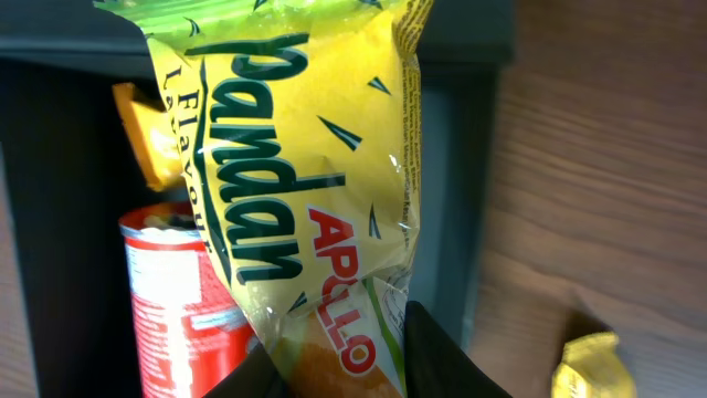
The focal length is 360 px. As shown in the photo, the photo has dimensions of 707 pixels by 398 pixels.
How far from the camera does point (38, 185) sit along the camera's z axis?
15.5 centimetres

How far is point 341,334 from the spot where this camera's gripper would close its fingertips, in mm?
25

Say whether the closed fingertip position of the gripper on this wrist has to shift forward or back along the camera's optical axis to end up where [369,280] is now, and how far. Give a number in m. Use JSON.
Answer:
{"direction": "back", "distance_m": 0.021}

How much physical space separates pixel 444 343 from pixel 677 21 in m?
0.221

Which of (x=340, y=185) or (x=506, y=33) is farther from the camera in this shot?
(x=506, y=33)

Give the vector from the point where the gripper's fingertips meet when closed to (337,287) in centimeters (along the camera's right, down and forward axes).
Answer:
(-0.2, -1.7, -2.3)

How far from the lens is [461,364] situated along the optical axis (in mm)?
65

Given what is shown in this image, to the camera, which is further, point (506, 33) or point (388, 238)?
point (506, 33)

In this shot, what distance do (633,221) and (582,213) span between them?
0.029 metres

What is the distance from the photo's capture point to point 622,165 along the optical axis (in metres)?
0.199

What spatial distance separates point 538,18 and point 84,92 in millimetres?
235

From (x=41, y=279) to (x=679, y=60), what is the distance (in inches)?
12.98

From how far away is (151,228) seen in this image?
0.552ft

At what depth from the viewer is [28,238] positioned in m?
0.152

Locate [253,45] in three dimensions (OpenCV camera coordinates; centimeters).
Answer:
(-1.9, -2.9, 6.9)

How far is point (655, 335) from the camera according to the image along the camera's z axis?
217mm

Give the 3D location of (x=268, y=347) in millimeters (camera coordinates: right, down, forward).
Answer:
(-16, 30, 71)

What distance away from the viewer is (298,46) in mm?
70

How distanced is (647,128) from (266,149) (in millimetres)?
220

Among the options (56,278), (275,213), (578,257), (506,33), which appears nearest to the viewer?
(275,213)

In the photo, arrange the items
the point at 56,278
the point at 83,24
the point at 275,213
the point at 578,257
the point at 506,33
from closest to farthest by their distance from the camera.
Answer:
the point at 275,213 → the point at 83,24 → the point at 56,278 → the point at 506,33 → the point at 578,257

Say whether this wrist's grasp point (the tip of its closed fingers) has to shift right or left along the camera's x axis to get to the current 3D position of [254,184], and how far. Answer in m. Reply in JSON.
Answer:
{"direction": "left", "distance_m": 0.018}

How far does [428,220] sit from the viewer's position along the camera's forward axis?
0.210m

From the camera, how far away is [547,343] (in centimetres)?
22.4

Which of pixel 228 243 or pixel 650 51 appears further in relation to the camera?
pixel 650 51

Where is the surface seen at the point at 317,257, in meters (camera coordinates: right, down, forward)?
(-0.006, 0.012, 0.071)

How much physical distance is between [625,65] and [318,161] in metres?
0.203
